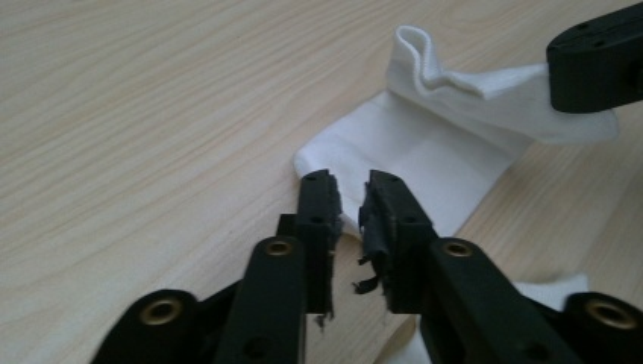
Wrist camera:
Prompt: Report the depth value at point (613, 261).
Response: approx. 15.3 centimetres

Prompt: Give the depth of point (264, 163) relative to the camera.
Response: approx. 16.6 centimetres

Prompt: For this image, is the camera closer to point (291, 240) or not, when compared with point (200, 217)? Return a boolean.
Response: true

Prompt: distance camera point (235, 41)
Response: approx. 21.5 centimetres

Prompt: Depth to point (96, 166), please.
Response: approx. 15.8 centimetres

